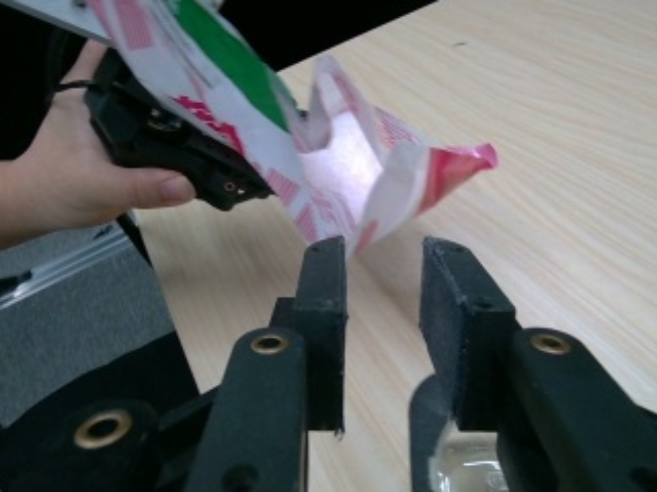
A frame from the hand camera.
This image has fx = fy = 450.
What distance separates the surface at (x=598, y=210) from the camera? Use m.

0.30 metres

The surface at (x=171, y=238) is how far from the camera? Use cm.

37 centimetres

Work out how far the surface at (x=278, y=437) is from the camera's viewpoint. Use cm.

5 centimetres

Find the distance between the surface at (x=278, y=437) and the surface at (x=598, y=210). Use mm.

318 millimetres

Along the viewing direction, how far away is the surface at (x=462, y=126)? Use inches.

15 inches

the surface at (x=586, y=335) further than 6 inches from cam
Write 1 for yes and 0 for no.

1

